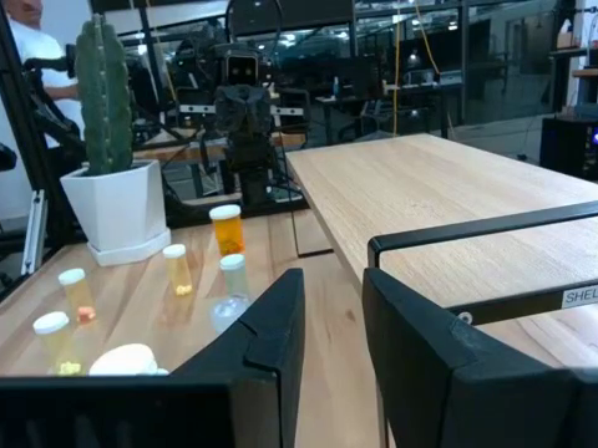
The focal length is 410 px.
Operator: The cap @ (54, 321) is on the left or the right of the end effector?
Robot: left
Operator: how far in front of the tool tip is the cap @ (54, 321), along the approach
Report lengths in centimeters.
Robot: 21.2
